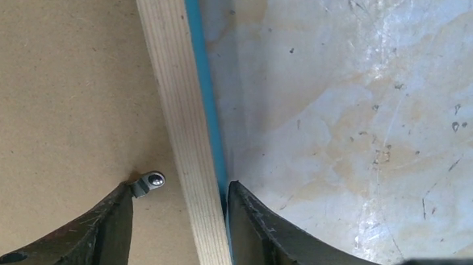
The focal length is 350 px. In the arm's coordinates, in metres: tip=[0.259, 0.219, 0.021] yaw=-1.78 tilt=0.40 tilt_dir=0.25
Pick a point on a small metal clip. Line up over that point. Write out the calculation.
Small metal clip: pixel (151, 181)
Where the gripper would land: (182, 184)
Gap right in the image ≈ -0.014 m
Gap up in the image ≈ 0.000 m
Image right, in the arm's axes = (cos(yaw), sin(yaw)) = (cos(-1.78), sin(-1.78)) = (-0.208, -0.978)
Image up, in the arm's axes = (-sin(yaw), cos(yaw)) = (0.978, -0.208)
Move = gap right × image right + gap up × image up = -0.014 × (-0.208, -0.978) + 0.000 × (0.978, -0.208) = (0.003, 0.014) m
Target = tip + move = (0.259, 0.219) + (0.003, 0.014) = (0.262, 0.233) m
Distance to move = √(0.003² + 0.014²) = 0.014 m
Lined up already (within 0.02 m)? 0.014 < 0.02, so yes
